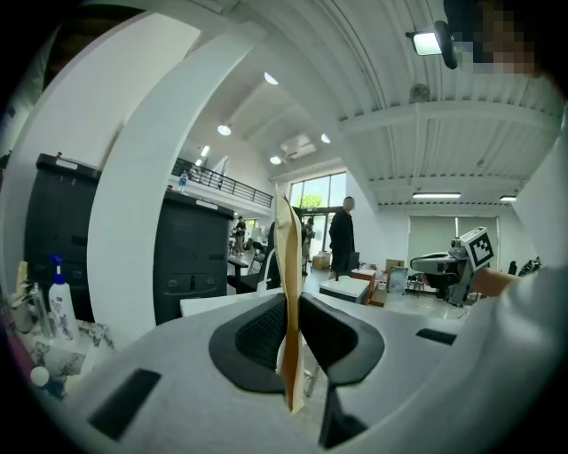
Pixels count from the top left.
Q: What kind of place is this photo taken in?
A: A large indoor workspace with high ceilings
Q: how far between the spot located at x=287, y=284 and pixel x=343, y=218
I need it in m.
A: 2.12 meters.
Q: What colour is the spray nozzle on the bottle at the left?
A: Blue
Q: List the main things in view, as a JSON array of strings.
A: ["black gripper fingers", "thin tan item between the gripper fingers", "spray bottle", "standing person in dark clothes", "black-and-white square marker", "large dark cases or cabinets", "tables", "cardboard boxes", "windows", "balcony railing", "ceiling lights"]
